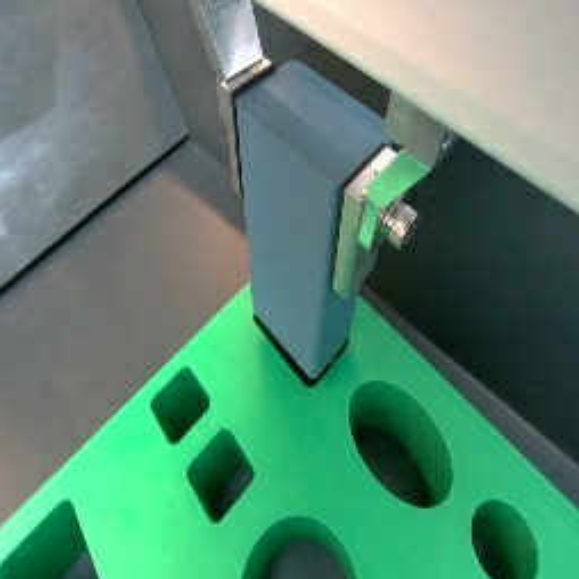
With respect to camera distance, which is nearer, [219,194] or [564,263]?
[564,263]

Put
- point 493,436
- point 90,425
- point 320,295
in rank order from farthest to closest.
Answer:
1. point 90,425
2. point 493,436
3. point 320,295

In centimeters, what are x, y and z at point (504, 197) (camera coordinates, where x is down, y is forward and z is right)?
(-3.8, 19.6, 11.8)

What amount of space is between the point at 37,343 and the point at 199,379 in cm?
17.5

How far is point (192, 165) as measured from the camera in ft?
1.22

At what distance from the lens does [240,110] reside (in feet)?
0.41

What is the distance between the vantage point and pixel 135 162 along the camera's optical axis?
0.36 meters

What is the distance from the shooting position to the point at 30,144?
1.062 ft

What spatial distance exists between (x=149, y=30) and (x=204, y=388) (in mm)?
323

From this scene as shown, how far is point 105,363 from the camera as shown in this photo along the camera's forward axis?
270 millimetres

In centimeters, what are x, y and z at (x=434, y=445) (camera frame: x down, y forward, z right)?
(6.2, 18.8, 7.6)

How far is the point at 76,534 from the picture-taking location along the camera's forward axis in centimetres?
19.7

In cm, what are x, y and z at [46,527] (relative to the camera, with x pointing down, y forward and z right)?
(9.2, 17.9, -12.5)

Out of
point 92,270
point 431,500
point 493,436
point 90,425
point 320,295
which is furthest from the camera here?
point 92,270

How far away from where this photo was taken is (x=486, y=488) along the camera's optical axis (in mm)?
165

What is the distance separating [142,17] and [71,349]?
27.3 centimetres

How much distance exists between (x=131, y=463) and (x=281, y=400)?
8.3cm

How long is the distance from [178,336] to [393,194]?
21.5cm

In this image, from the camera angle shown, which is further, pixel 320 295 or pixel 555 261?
pixel 555 261

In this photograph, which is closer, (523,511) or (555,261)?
(523,511)

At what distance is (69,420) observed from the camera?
25.1cm

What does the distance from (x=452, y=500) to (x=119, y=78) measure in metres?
0.40

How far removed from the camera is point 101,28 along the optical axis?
14.03 inches
